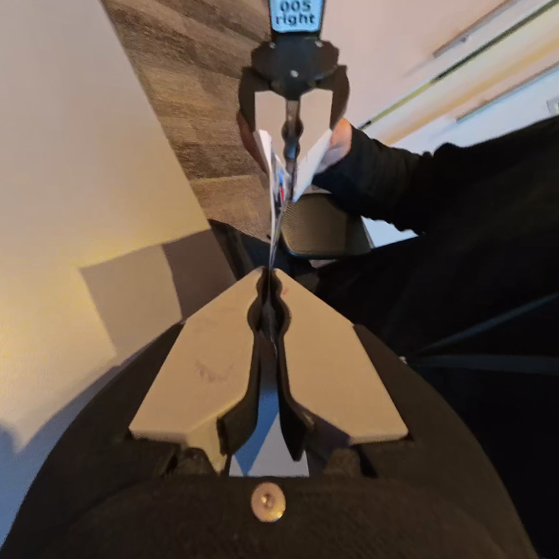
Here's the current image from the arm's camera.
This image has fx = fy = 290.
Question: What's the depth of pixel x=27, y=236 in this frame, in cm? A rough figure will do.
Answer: Depth: 13 centimeters.

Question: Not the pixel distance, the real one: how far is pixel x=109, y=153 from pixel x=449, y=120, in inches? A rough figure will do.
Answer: Estimated: 91 inches.

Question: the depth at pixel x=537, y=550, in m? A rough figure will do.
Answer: I'd estimate 0.24 meters.

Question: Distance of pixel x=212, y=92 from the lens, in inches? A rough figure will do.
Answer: I'd estimate 55 inches.

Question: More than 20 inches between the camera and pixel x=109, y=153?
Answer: no

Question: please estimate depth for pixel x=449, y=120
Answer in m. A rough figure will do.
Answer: About 1.94 meters.

